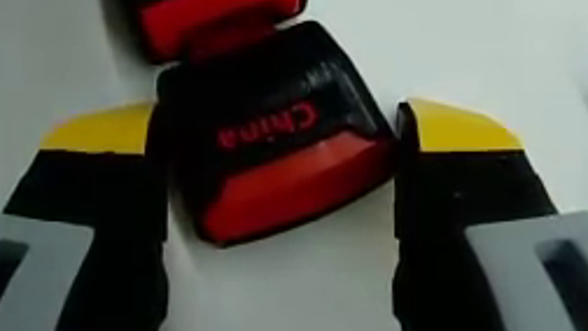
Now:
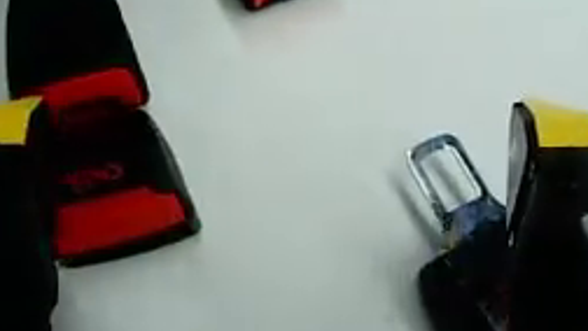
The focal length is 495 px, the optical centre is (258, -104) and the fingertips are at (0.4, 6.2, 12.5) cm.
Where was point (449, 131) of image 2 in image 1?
out of view
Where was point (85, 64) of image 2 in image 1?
out of view
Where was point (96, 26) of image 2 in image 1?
out of view
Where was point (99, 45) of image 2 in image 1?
out of view
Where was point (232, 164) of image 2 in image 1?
[410, 75]
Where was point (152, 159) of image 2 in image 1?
[340, 89]
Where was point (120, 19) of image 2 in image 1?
out of view
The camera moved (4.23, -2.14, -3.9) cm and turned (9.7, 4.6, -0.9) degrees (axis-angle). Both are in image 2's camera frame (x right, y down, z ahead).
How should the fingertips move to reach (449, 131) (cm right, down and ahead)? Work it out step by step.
In image 1: out of view, so can't triangulate
Depth by eye ≈ 17.1 cm
Right of the camera ≈ 7.6 cm
Down from the camera ≈ 9.4 cm
From the fingertips = (right, down, depth) - fingertips = (7.6, 9.4, 17.1) - (0.4, 6.2, 12.5) = (7.2, 3.2, 4.6) cm
If I closed now, would that point be between the fingertips? no
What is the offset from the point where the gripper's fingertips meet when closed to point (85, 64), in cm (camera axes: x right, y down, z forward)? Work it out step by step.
In image 1: out of view, so can't triangulate
Depth by eye ≈ 16.4 cm
Right of the camera ≈ -6.3 cm
Down from the camera ≈ 6.1 cm
From the fingertips = (right, down, depth) - fingertips = (-6.3, 6.1, 16.4) - (0.4, 6.2, 12.5) = (-6.7, -0.1, 3.9) cm
If I closed now, would that point be between the fingertips? no
